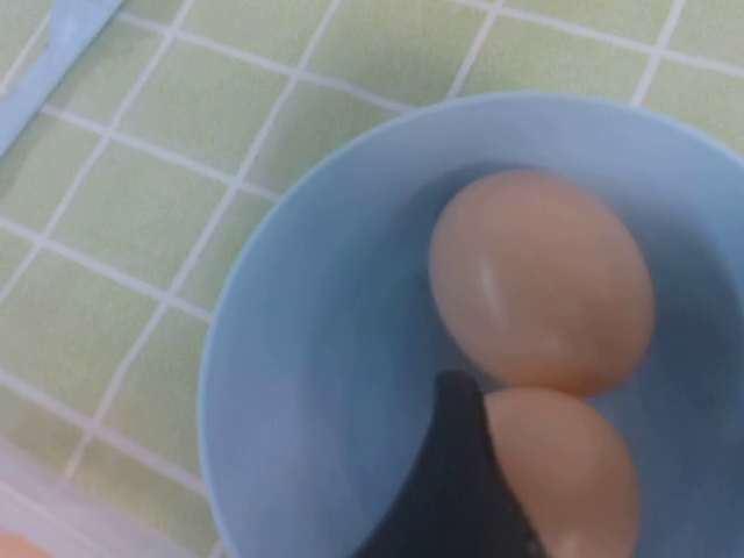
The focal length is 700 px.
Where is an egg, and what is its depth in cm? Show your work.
Location: (541, 279)
Opposite edges: (525, 384), (559, 178)
Size in the image = √((559 − 525)² + (384 − 178)²) = 209 px
True size ≈ 4.9 cm
Distance from the camera = focal length × true size / size in the image = 700 × 4.9 / 209 = 16.4 cm
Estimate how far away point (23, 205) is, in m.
0.236
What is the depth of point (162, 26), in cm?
24.9
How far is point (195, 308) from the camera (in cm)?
21.0
